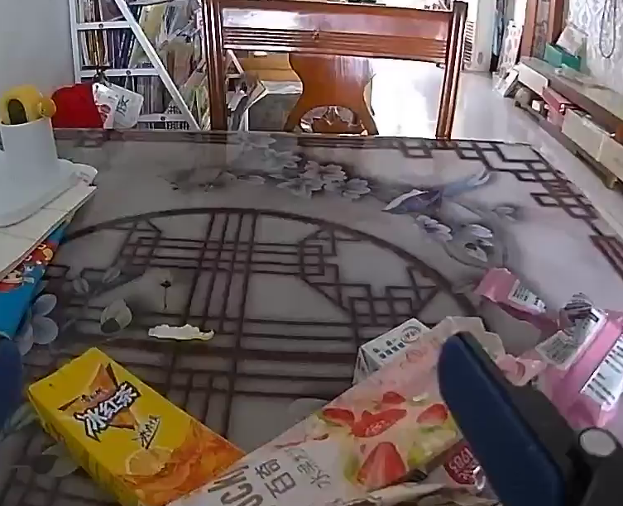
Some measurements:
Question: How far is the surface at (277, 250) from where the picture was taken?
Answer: approx. 46.9 centimetres

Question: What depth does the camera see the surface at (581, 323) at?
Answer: approx. 28.9 centimetres

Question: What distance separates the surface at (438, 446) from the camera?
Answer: approx. 18.1 centimetres

